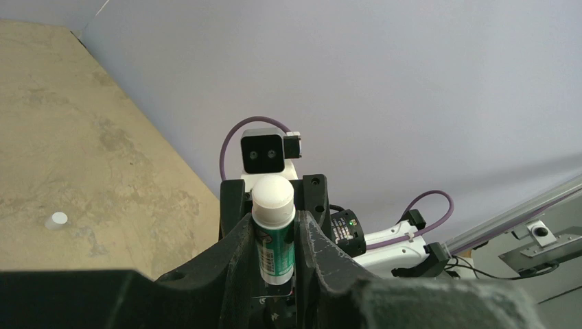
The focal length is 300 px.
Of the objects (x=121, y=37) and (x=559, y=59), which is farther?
(x=121, y=37)

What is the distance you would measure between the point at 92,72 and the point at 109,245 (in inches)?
17.37

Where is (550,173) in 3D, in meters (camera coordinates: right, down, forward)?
(0.622, 0.016, 0.712)

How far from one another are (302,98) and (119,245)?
0.497 meters

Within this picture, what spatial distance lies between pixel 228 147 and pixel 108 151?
0.286 metres

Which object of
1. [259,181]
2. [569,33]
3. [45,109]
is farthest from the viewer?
[569,33]

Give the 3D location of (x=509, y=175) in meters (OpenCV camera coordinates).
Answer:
(0.532, 0.020, 0.726)

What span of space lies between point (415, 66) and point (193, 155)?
60.7 cm

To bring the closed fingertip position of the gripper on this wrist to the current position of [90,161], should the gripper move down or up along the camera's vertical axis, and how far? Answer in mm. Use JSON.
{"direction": "up", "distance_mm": 35}

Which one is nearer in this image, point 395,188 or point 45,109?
point 45,109

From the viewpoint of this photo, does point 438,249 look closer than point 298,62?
Yes

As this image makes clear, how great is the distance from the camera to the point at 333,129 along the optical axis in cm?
74.6

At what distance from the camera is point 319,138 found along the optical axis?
2.488ft

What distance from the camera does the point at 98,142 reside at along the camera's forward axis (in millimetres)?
586

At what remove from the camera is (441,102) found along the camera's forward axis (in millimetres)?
689

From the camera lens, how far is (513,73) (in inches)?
25.52

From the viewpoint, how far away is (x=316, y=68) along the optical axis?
0.704 m

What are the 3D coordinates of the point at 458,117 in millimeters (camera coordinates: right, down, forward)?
(386, -118, 696)

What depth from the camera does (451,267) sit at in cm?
72.0

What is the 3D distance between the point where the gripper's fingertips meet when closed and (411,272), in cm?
40.2

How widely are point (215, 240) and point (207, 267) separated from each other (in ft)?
2.207

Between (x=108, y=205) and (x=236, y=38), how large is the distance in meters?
0.464

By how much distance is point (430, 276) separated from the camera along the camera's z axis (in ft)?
1.550

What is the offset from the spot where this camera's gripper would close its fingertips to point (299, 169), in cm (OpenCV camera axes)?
(1.9, -1.7, 64.5)

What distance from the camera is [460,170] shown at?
2.419ft

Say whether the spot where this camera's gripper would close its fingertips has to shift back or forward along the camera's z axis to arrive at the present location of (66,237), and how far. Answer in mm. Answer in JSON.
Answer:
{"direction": "forward", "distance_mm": 289}

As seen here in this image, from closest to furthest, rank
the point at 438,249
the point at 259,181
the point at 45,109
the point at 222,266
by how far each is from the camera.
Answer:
1. the point at 222,266
2. the point at 259,181
3. the point at 438,249
4. the point at 45,109
